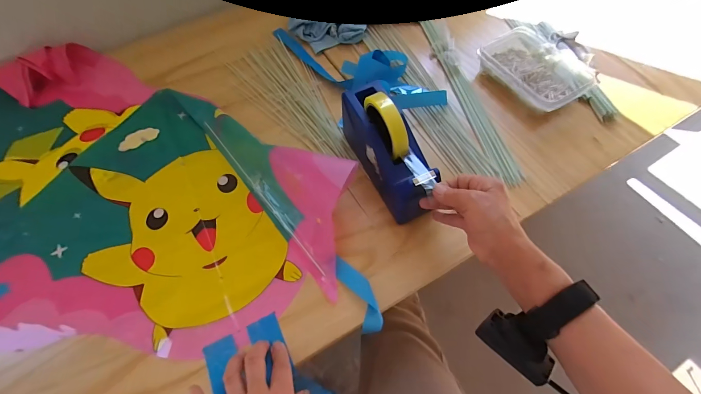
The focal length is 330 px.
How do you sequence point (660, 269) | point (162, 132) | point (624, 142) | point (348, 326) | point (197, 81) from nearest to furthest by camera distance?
point (348, 326) < point (624, 142) < point (162, 132) < point (197, 81) < point (660, 269)

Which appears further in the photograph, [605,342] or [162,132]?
[162,132]

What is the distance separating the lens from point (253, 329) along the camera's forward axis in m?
0.432

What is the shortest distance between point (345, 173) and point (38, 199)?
0.525 meters

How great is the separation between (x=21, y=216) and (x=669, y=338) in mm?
1439

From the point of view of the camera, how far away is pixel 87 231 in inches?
20.29

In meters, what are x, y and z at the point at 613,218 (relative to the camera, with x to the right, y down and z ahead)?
(0.781, 0.063, 0.975)

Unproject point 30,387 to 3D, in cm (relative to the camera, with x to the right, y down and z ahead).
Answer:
(-40.0, 23.9, 41.0)

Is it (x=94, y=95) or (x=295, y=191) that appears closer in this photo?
(x=295, y=191)

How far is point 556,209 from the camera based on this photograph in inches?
41.13

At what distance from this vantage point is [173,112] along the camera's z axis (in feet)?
2.002

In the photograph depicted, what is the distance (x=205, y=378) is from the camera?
41.5 centimetres

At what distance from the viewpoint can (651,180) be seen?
3.447 ft

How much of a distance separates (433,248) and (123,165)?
535 millimetres

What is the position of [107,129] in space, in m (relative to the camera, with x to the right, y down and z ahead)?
(-0.449, -0.125, 0.606)

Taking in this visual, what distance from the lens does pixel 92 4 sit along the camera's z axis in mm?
666

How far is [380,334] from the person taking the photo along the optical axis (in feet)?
1.746

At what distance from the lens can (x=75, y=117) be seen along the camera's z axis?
2.014 feet

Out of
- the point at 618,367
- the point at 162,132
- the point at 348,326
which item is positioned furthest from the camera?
the point at 162,132

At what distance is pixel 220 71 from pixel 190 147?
0.198 meters

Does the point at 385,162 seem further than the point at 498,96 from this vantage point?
No

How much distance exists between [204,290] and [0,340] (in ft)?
0.923

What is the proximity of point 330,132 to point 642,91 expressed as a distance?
21.79 inches
